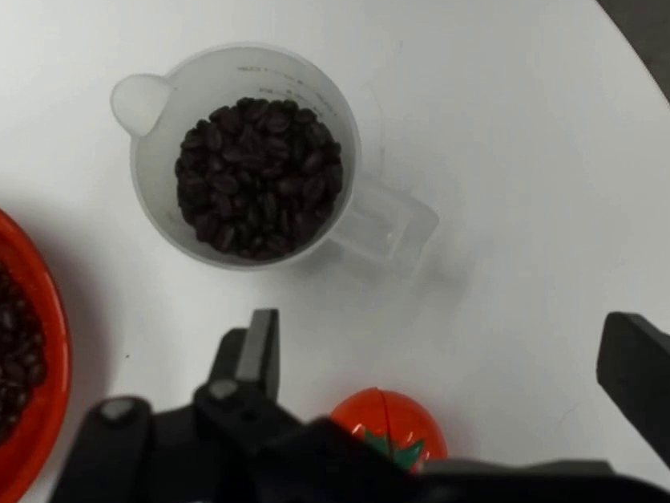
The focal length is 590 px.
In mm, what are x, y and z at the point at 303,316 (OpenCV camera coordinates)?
(-16, 33, 294)

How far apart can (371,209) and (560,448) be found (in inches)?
5.99

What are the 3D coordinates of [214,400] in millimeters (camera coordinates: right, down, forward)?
(-23, 28, 110)

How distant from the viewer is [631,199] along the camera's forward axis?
30.2 centimetres

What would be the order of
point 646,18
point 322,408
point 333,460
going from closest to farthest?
point 333,460, point 322,408, point 646,18

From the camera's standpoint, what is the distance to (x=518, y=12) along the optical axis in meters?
0.31

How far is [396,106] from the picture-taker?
30.3 centimetres

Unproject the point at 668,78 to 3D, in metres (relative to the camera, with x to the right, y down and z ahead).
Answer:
(0.638, -0.331, 1.142)

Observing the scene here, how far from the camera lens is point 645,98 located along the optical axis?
307mm

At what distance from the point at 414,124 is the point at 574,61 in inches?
3.51

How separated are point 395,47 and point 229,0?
8.9 centimetres

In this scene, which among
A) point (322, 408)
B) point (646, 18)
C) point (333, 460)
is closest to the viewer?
point (333, 460)

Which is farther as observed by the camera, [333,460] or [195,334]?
[195,334]

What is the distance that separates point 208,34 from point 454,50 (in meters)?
0.13

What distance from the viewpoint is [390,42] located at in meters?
0.30

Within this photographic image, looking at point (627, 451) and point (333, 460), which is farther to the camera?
point (627, 451)

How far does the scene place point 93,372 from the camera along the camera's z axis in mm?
290

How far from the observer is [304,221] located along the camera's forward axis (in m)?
0.24

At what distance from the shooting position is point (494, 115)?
30.4 centimetres

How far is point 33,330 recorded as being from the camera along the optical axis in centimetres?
28.3

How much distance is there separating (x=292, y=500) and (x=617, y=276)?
0.26 meters

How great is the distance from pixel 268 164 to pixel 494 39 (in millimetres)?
147
